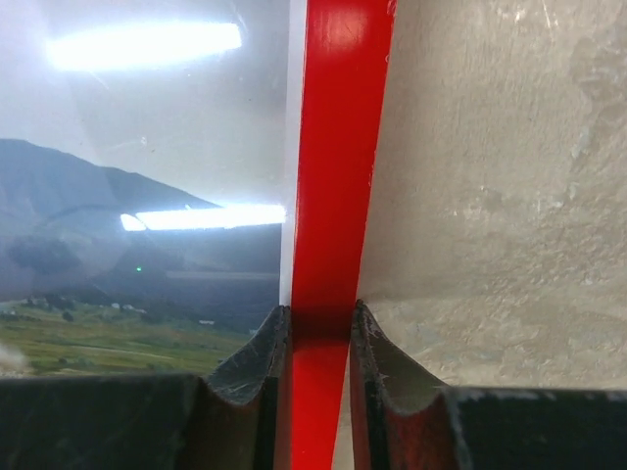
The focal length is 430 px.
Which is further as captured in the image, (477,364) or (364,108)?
(477,364)

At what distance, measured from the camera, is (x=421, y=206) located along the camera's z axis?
0.134 meters

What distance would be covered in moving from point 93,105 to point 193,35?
0.132 ft

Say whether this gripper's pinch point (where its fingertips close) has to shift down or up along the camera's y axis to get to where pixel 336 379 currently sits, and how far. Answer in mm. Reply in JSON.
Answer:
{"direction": "down", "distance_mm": 21}

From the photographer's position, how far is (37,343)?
0.184 meters

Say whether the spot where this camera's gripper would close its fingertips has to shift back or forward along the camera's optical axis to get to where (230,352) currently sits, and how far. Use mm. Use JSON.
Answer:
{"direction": "forward", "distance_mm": 24}

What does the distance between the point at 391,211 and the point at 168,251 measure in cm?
8.0

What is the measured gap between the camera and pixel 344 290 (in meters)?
0.128

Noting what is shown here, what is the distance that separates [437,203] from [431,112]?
0.094 feet

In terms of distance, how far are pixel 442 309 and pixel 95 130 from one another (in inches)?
5.17

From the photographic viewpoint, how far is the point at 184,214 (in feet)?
0.481

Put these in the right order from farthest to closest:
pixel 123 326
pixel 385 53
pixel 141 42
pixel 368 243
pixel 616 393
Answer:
pixel 123 326, pixel 368 243, pixel 141 42, pixel 385 53, pixel 616 393

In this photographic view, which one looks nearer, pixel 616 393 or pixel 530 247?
pixel 616 393

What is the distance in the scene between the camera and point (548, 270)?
5.42 inches

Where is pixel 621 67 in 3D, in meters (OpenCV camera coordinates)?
(0.080, -0.044, 0.107)

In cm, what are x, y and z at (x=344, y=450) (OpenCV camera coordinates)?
(1.4, 10.0, 19.4)

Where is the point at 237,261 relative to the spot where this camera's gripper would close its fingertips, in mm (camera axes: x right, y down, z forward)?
(-31, -19, 5)

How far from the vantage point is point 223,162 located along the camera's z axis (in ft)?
0.448

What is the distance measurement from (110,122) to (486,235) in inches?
4.92

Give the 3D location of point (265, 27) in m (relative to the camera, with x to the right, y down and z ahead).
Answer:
(-0.013, -0.056, 0.116)

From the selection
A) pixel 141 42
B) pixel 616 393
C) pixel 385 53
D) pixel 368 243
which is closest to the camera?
pixel 616 393

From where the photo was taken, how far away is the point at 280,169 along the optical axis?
134 millimetres

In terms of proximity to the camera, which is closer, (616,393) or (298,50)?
(616,393)

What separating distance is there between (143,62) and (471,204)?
0.107 metres

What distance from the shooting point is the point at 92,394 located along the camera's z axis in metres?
0.033

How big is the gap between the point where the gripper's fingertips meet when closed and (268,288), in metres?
0.023

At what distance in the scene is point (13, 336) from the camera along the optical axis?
7.23 inches
